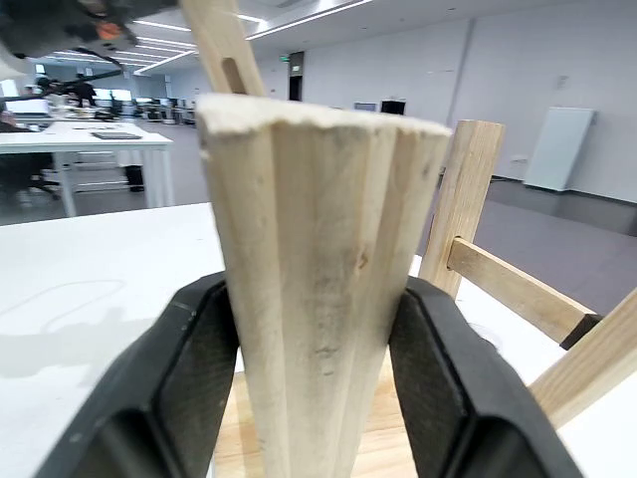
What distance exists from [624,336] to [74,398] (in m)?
0.366

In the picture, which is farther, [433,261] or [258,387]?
[433,261]

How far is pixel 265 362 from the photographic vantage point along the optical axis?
0.078 m

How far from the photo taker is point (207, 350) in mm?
74

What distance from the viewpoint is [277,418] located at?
0.092 metres

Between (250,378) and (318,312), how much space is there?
0.033 m

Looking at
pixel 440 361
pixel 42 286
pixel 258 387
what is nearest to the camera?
pixel 440 361

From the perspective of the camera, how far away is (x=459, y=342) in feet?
0.215

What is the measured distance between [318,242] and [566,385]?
16.6 cm

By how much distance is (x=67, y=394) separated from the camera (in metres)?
0.253

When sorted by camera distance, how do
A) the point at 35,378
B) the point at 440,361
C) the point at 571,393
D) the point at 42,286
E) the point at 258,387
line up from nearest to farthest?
1. the point at 440,361
2. the point at 258,387
3. the point at 571,393
4. the point at 35,378
5. the point at 42,286

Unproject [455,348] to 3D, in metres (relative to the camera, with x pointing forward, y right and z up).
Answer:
(0.064, 0.029, -0.019)

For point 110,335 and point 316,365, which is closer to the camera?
point 316,365

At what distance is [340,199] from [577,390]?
16.8 centimetres

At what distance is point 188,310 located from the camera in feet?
0.235

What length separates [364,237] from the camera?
67 millimetres

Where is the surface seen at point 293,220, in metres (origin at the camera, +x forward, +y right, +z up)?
(0.061, -0.005, 0.007)

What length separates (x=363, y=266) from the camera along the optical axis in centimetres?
7.0

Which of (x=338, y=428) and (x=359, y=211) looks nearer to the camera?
(x=359, y=211)

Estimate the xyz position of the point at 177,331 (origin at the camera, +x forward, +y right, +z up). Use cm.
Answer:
(6.6, -3.1, -1.6)

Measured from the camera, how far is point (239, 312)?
0.237 ft

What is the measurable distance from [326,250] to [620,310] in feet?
0.472

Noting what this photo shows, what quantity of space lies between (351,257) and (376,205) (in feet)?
0.041
